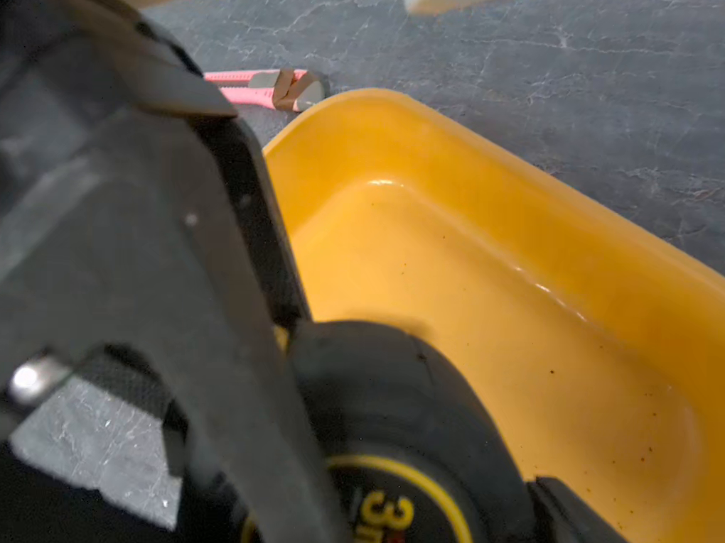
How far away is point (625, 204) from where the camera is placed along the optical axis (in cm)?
26.5

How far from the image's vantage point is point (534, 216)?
23.2 cm

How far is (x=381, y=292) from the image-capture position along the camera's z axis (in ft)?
0.93

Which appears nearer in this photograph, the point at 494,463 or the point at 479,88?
the point at 494,463

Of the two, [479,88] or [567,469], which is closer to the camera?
[567,469]

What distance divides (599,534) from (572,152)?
9.52 inches

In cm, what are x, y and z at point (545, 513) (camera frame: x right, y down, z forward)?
(3.3, 4.1, 9.3)

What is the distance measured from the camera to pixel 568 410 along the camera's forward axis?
23.1 centimetres

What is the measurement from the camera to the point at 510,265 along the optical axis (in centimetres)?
26.8

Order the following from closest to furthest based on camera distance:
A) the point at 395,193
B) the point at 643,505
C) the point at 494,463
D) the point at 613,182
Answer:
1. the point at 494,463
2. the point at 643,505
3. the point at 613,182
4. the point at 395,193

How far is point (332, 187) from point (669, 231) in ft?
0.59

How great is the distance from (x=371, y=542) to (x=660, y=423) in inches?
7.30

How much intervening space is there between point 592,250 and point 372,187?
0.457 feet

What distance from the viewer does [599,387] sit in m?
0.23

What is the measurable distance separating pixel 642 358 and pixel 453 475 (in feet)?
0.61

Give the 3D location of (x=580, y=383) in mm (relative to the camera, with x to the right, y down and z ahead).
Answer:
(98, 47, 234)

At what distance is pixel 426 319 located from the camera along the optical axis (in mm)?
269

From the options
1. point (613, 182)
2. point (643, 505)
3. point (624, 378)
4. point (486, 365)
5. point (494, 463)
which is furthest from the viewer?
point (613, 182)

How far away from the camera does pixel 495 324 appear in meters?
0.26

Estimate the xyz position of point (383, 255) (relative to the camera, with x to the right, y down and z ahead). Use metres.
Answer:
(0.011, -0.010, 0.295)

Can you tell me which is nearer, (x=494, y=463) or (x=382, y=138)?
(x=494, y=463)

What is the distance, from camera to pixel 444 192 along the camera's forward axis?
284mm

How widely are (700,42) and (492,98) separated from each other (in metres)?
0.11
